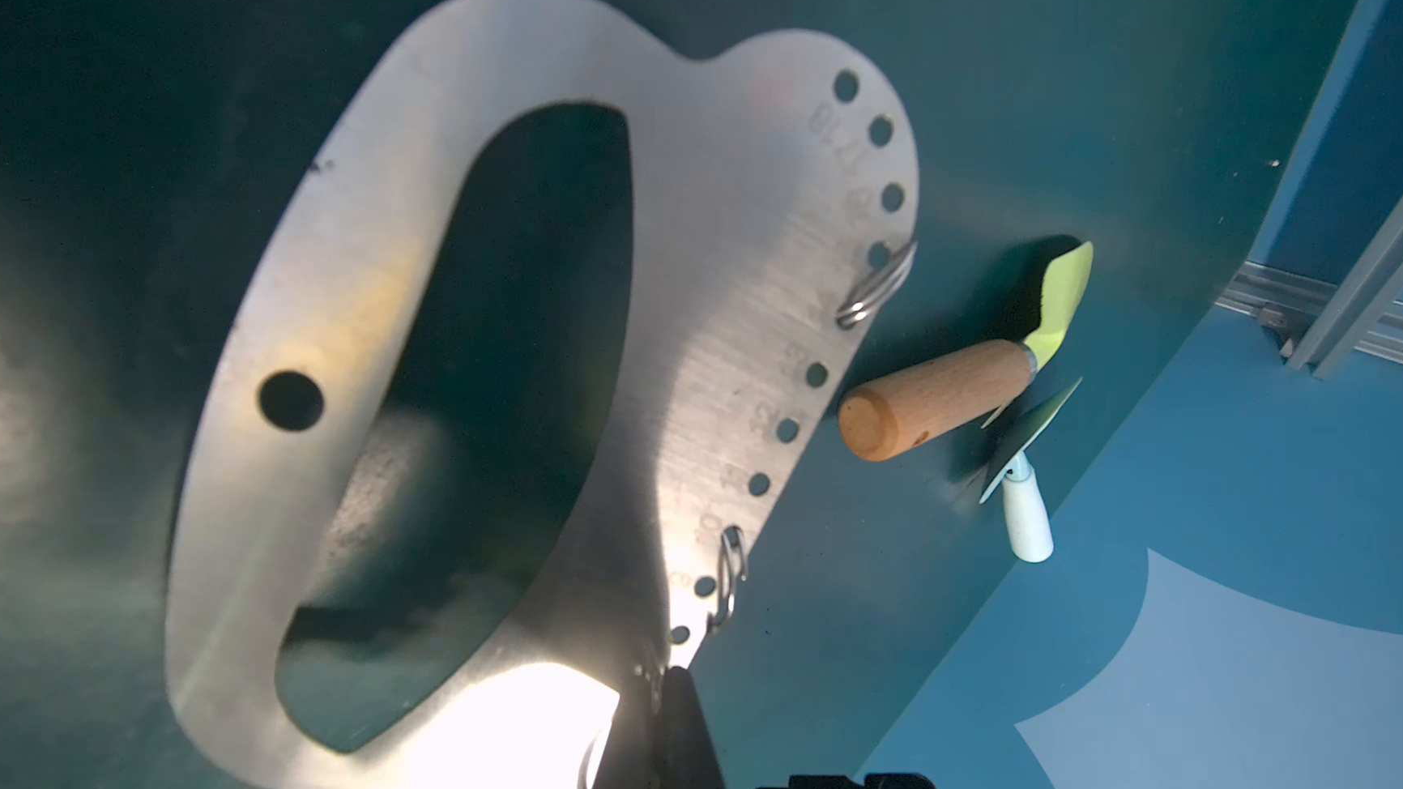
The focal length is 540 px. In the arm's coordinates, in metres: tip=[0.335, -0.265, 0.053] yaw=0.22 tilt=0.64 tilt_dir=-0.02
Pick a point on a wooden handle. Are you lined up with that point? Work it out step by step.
Wooden handle: at (903, 408)
Going straight down, the gripper lands at: (540, 543)
Error right in the image ≈ 0.109 m
Error up in the image ≈ -0.002 m
Image right, in the arm's axes = (cos(yaw), sin(yaw)) = (cos(0.22), sin(0.22)) = (0.976, 0.218)
Image up, in the arm's axes = (-sin(yaw), cos(yaw)) = (-0.218, 0.976)
Move = error right × image right + error up × image up = 0.109 × (0.976, 0.218) + (-0.002) × (-0.218, 0.976) = (0.107, 0.022) m
New position = tip + move = (0.335, -0.265) + (0.107, 0.022) = (0.442, -0.243) m
Length of the move = √(0.107² + 0.022²) = 0.109 m
Lined up (within 0.02 m)? 0.109 ≥ 0.02, so no
